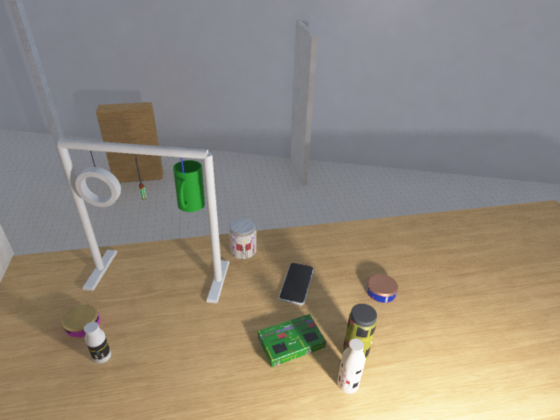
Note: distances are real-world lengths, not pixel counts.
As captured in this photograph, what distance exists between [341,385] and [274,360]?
16.3cm

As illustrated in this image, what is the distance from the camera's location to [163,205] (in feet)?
9.184

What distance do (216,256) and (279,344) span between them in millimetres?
290

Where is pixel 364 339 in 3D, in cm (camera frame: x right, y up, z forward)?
(19.1, -29.4, 94.6)

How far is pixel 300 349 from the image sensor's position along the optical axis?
1.003m

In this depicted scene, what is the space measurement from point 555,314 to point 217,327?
918 millimetres

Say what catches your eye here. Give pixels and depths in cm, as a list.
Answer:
- can (381,288): 115.9 cm
- mug (189,185): 101.8 cm
- bottle (96,343): 94.8 cm

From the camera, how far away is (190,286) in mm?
1193

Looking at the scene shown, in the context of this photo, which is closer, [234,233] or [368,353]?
[368,353]

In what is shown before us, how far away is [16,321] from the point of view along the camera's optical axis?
1080 mm

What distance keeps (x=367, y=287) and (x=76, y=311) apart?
2.546ft

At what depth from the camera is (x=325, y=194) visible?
294.9cm

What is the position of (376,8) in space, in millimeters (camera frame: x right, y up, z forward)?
(610, 1272, 2635)

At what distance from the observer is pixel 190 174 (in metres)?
1.003

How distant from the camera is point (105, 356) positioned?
3.233 feet

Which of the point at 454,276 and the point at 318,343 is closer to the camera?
the point at 318,343

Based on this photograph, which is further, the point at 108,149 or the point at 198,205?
the point at 198,205

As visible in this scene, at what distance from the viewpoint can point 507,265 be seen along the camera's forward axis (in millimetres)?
1297
